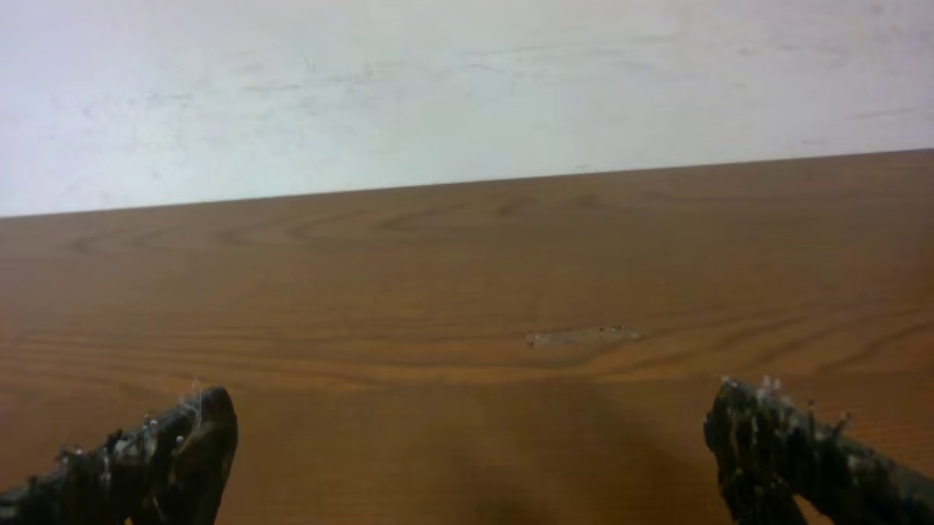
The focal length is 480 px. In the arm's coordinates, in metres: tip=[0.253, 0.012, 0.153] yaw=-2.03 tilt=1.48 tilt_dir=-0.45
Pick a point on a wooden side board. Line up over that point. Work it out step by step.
Wooden side board: at (348, 304)
Going straight down, the gripper lands: below the image
Error right in the image ≈ -0.123 m
Error up in the image ≈ 0.278 m
Image right, in the arm's axes = (cos(yaw), sin(yaw)) = (cos(-2.03), sin(-2.03)) = (-0.443, -0.896)
Image up, in the arm's axes = (-sin(yaw), cos(yaw)) = (0.896, -0.443)
Move = error right × image right + error up × image up = -0.123 × (-0.443, -0.896) + 0.278 × (0.896, -0.443) = (0.304, -0.013) m
Target = tip + move = (0.253, 0.012) + (0.304, -0.013) = (0.557, -0.001) m
Distance to move = √(0.304² + (-0.013)²) = 0.304 m
Lined up already (within 0.02 m)? 0.304 ≥ 0.02, so no
